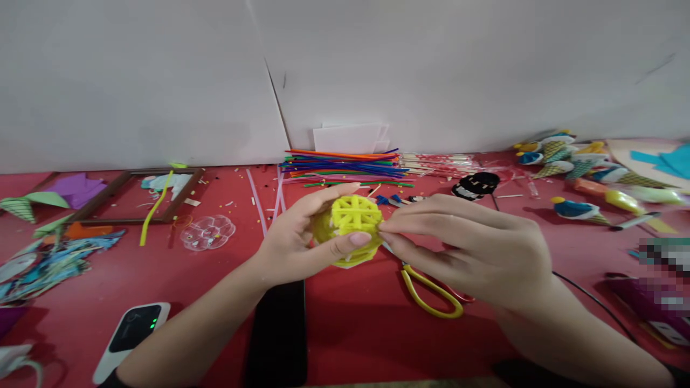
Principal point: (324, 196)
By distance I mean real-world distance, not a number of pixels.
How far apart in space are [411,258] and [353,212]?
6.1cm

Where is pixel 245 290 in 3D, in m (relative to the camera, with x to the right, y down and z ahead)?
(-0.072, 0.114, 0.155)

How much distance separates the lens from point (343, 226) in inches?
5.30

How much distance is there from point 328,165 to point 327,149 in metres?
0.060

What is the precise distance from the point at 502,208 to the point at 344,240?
1.644 ft

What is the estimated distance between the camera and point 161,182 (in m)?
0.477

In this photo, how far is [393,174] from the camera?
469 millimetres

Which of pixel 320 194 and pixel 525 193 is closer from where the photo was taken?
pixel 320 194

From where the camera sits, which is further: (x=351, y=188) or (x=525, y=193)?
(x=525, y=193)

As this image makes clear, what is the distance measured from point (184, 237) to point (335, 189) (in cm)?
37.6

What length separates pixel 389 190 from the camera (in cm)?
44.1

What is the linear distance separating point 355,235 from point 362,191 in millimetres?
324

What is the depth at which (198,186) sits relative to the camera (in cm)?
47.2

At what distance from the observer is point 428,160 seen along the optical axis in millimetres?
501

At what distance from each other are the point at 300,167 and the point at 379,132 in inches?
9.25

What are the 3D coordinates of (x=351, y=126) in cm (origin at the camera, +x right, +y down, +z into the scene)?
(6.8, -23.0, 41.5)

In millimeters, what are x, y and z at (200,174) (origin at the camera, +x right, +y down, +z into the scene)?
(-360, -87, 495)

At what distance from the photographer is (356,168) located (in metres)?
0.461

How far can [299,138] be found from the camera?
0.450 m

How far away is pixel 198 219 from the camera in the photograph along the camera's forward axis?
393mm
